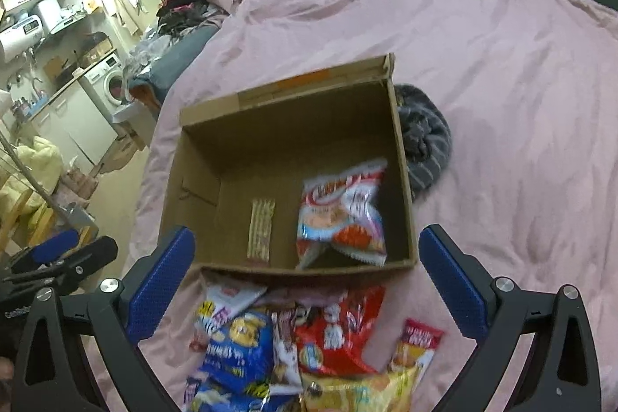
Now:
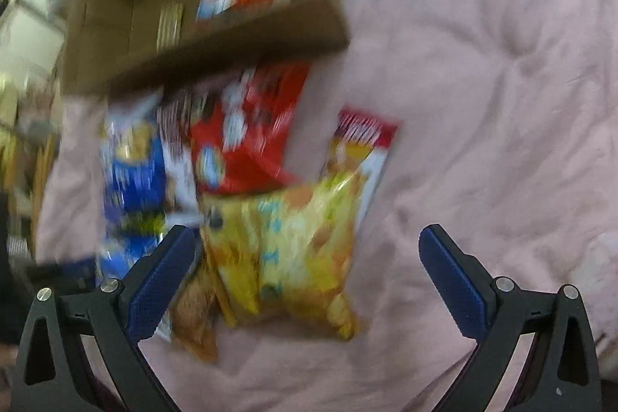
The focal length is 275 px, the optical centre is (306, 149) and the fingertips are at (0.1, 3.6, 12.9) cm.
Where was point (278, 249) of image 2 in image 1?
out of view
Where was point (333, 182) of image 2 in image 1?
[402, 372]
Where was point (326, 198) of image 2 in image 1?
[397, 382]
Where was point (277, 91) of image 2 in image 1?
[362, 308]
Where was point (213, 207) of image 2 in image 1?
[313, 384]
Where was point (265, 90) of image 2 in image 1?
[354, 308]
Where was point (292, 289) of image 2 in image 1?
out of view
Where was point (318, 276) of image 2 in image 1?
out of view
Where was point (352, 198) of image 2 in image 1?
[413, 381]
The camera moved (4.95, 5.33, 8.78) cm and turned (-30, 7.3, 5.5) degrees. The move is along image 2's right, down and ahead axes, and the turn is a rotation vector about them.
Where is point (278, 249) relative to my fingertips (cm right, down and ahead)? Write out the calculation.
In image 1: out of view, so can't triangulate
Depth ~ 13.0 cm
Right of the camera ~ -1.4 cm
Down from the camera ~ 4.9 cm
Offset = (right, down, depth) - fingertips = (-1.4, 4.9, 13.0) - (0.1, 3.6, 12.9) = (-1.5, 1.3, 0.1) cm
Between the fingers? maybe
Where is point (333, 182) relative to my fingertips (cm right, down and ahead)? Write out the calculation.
In image 1: (402, 372)
Lens distortion: too large to triangulate
Depth ~ 14.4 cm
Right of the camera = (x - centre x) * depth / focal length = (333 - 306) * 14.4 / 275 = 1.4 cm
Down from the camera = (y - centre y) * depth / focal length = (182 - 149) * 14.4 / 275 = 1.7 cm
Offset = (right, down, depth) - fingertips = (1.4, 1.7, 14.4) - (0.1, 3.6, 12.9) = (1.3, -1.9, 1.5) cm
Between the fingers? no
